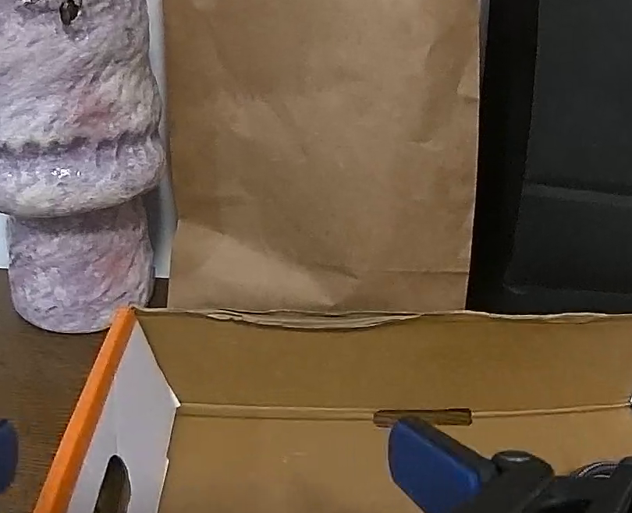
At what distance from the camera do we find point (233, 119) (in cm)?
36.6

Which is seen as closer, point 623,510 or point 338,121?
point 623,510

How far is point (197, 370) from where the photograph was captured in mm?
301

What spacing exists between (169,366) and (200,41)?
0.207 m

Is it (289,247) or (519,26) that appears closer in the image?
(519,26)

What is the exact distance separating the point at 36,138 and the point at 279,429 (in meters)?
0.213

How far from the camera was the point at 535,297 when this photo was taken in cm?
34.6

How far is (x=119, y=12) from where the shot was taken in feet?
0.996

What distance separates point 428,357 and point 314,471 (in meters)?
0.086

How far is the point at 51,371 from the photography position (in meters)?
0.337

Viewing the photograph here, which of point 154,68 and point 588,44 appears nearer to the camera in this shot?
point 588,44

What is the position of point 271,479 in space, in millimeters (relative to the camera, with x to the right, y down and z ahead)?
(-20, 111, 275)

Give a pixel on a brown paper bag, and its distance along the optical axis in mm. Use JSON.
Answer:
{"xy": [321, 118], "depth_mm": 354}

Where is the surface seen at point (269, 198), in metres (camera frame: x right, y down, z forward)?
(-0.030, -0.038, 0.378)

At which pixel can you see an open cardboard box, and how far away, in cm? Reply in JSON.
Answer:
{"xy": [403, 335], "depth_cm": 30.1}

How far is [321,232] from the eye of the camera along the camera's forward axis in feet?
1.237

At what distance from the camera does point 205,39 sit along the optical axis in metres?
0.354

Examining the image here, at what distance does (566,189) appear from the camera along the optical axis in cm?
32.0

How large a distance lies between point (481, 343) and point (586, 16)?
19.0 cm
